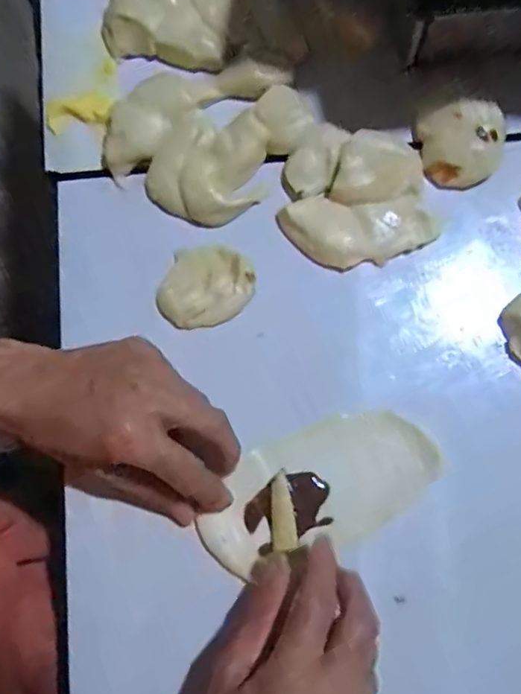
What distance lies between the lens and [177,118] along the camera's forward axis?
39.6cm

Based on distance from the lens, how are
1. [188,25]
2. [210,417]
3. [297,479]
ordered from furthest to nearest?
1. [188,25]
2. [297,479]
3. [210,417]

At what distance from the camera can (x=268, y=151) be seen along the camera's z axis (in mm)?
390

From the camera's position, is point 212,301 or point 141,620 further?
point 141,620

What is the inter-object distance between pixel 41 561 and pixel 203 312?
0.841ft

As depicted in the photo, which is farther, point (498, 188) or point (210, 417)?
point (498, 188)

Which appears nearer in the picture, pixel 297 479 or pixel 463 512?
pixel 297 479

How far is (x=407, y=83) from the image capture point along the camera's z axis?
1.265 feet

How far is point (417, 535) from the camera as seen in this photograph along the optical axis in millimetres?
422

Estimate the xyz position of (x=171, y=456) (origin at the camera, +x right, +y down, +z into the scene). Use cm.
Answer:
(-4.8, 6.0, 31.3)

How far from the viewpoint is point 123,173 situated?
0.402 meters

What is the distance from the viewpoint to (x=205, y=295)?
37.6 centimetres

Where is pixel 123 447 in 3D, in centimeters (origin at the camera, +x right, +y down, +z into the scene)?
(-7.2, 5.3, 30.4)

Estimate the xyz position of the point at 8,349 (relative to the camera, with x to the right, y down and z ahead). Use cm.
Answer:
(-14.2, 0.2, 32.8)

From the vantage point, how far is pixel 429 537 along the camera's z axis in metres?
0.418

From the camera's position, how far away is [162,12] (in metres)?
0.403

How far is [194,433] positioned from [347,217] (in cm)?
17.8

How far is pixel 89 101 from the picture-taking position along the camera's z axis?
1.331 feet

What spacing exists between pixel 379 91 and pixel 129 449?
11.53 inches

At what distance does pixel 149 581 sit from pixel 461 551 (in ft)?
0.767

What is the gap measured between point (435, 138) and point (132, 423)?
278 mm

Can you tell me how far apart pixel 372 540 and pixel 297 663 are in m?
0.175

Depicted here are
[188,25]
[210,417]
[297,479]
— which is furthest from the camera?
[188,25]
